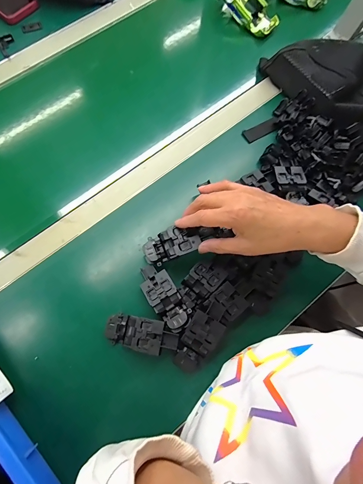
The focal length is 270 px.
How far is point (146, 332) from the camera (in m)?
0.36
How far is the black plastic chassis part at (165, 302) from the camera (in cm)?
37.8
